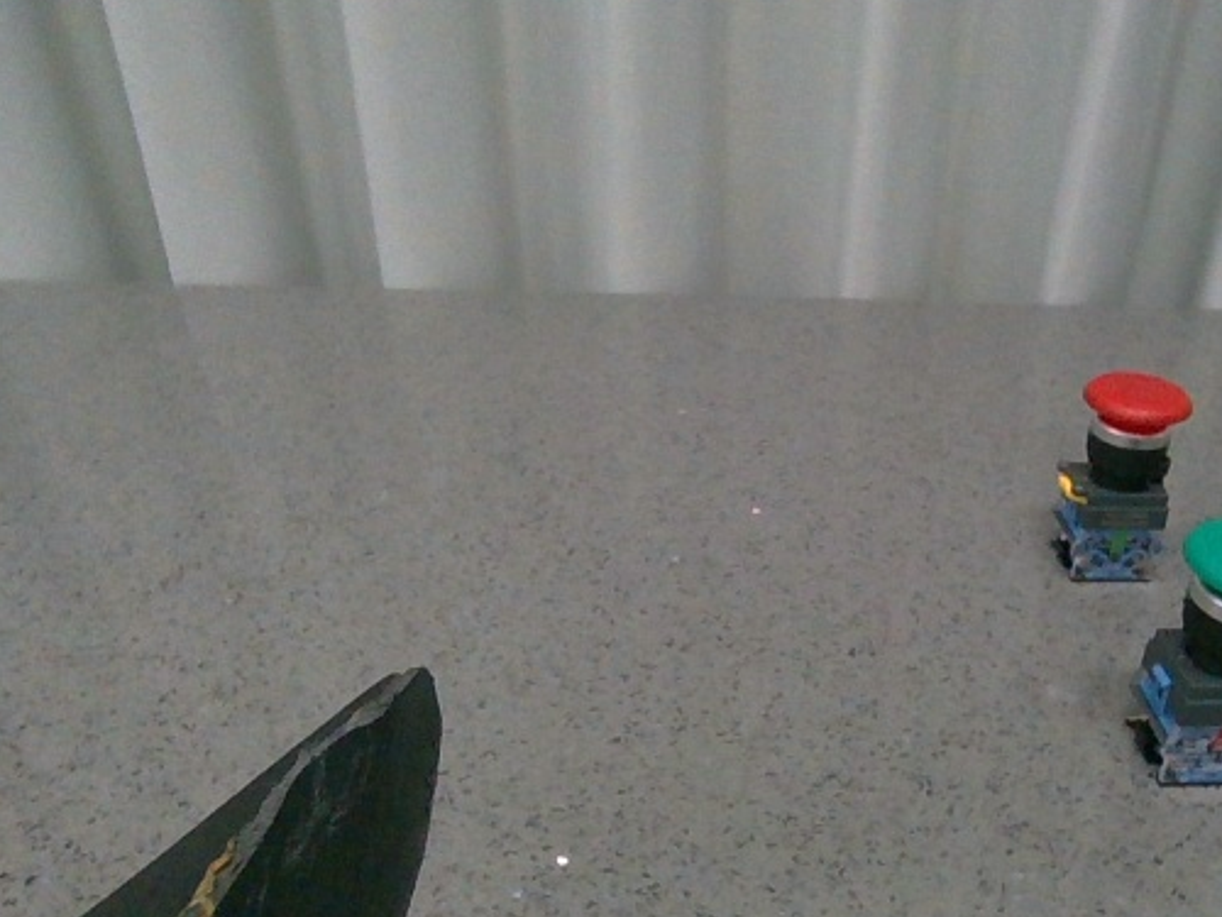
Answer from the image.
**One statement says the red button at (1140,404) is right of the image centre; another says it is left. Which should be accepted, the second or the first?**
The first.

**If this photo were printed mirror-reversed across a two-page spread, which page would the red button at (1140,404) be on, left or right?**
Left.

